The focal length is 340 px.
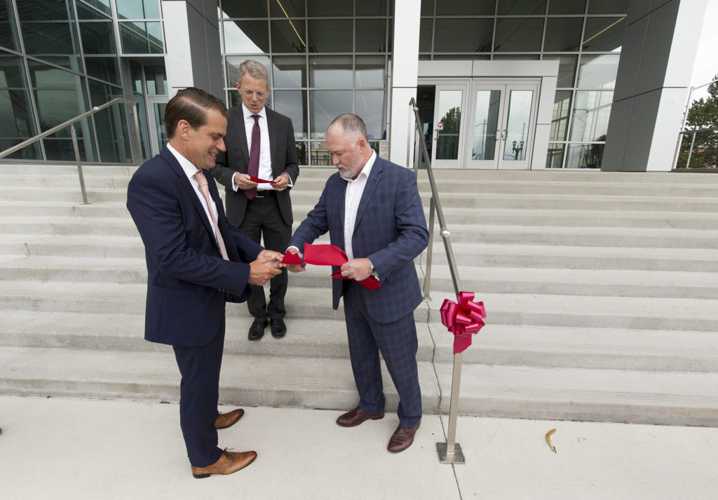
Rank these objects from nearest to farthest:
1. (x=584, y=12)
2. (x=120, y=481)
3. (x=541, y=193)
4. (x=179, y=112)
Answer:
(x=179, y=112) < (x=120, y=481) < (x=541, y=193) < (x=584, y=12)

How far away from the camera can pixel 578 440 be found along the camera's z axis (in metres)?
2.22

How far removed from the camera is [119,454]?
2080 millimetres

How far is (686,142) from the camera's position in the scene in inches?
357

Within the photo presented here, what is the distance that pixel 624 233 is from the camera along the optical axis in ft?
13.2

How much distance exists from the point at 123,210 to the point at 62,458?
3132 millimetres

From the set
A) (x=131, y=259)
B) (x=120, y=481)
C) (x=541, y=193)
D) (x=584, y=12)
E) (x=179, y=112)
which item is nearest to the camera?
(x=179, y=112)

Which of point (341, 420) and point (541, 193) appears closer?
point (341, 420)

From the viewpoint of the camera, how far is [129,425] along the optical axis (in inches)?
91.2

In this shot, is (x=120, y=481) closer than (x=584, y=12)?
Yes

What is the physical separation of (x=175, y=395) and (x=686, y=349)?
4055 mm

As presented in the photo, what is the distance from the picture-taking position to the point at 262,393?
2486 mm

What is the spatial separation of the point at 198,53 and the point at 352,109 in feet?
17.9

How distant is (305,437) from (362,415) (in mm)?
400

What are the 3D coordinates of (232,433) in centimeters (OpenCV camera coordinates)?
(-84, 122, 225)

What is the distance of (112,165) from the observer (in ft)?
22.2

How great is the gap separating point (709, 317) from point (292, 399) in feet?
12.0

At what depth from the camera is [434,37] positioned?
10.3m

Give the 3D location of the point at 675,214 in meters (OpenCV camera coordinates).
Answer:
(4.10, -0.45, 4.40)

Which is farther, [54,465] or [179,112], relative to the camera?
[54,465]

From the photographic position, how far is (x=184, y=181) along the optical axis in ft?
4.89

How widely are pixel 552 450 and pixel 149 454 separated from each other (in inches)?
98.5

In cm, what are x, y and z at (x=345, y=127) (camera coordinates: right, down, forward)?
(-7, -62, 171)
